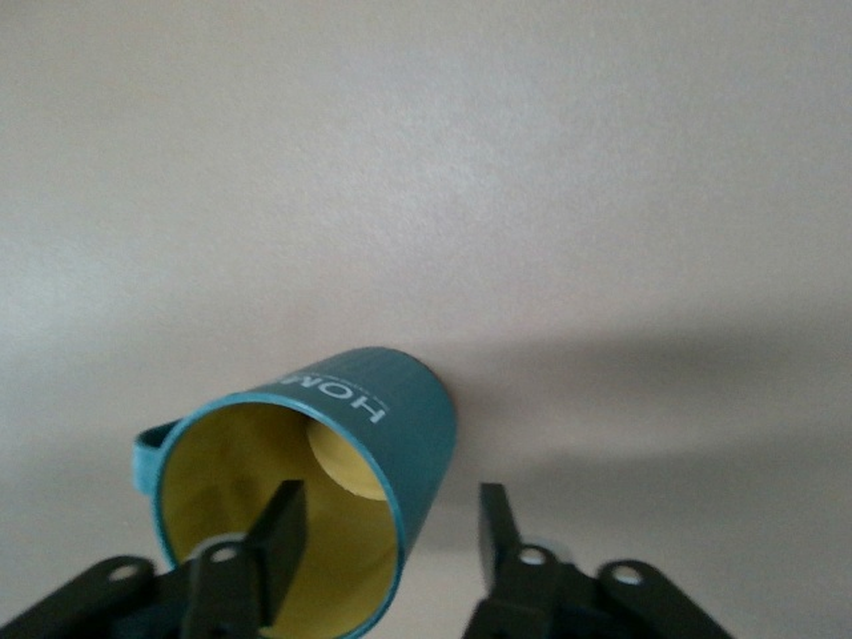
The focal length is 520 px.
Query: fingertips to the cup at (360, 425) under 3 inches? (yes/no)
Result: Yes.
